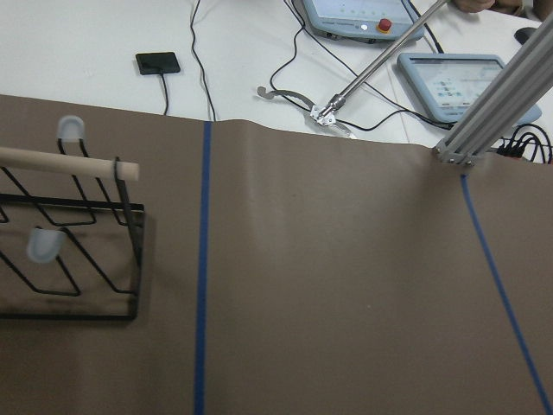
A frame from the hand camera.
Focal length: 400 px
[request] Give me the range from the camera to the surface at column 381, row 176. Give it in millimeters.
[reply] Approx. 598 millimeters.
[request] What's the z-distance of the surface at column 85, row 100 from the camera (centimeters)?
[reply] Approx. 68.0 centimeters.
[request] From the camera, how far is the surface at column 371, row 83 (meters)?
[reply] Approx. 0.882 meters.
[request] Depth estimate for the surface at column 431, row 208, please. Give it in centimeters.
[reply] Approx. 58.8 centimeters.
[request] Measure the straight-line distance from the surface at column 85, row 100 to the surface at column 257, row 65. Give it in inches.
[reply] Approx. 13.4 inches.
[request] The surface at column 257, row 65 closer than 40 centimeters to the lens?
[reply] Nope.
